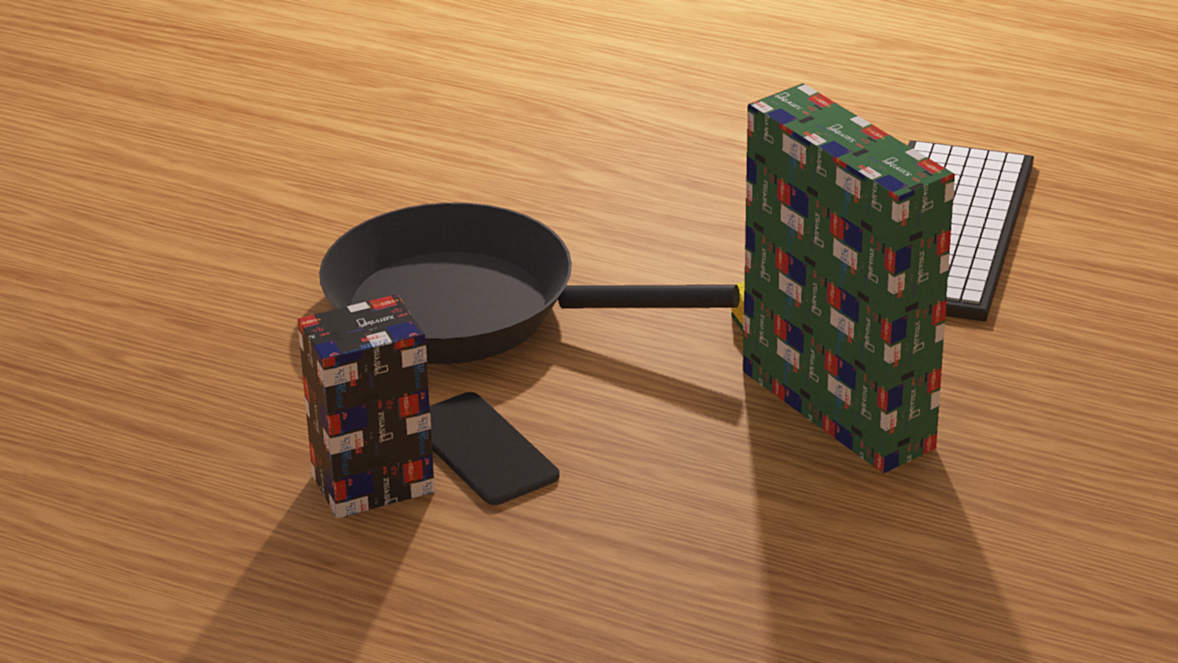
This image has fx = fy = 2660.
closer: the spot at (71,661) or the pan @ (480,277) = the spot at (71,661)
the spot at (501,258) depth (from camera) = 8.6 ft
the box @ (846,274) to the spot at (418,287) straight line = 1.6 ft
distance from camera to the phone @ (487,449) = 7.7 ft
the box @ (846,274) camera depth = 7.4 ft
